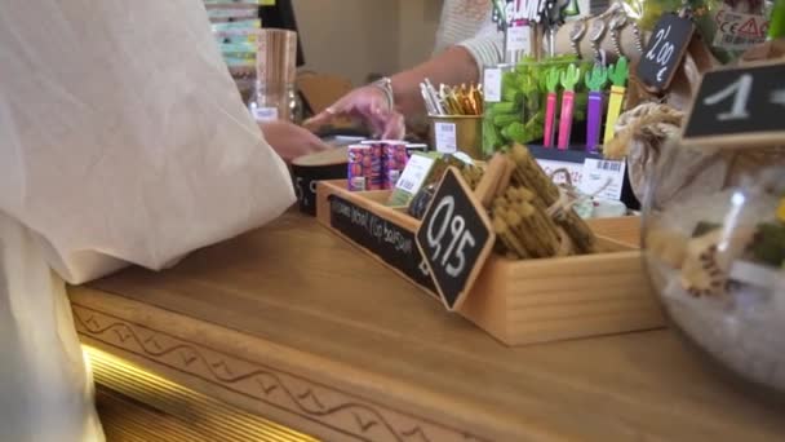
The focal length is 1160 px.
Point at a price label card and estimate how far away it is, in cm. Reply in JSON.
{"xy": [455, 239], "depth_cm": 91.0}
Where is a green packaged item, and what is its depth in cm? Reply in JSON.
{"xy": [523, 104], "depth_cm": 128.7}
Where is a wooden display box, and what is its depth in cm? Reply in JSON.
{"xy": [508, 281], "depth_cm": 87.4}
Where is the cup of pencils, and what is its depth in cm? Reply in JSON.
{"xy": [455, 118], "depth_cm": 141.7}
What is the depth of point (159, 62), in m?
0.954
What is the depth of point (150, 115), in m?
0.954
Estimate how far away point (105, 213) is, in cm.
96.4
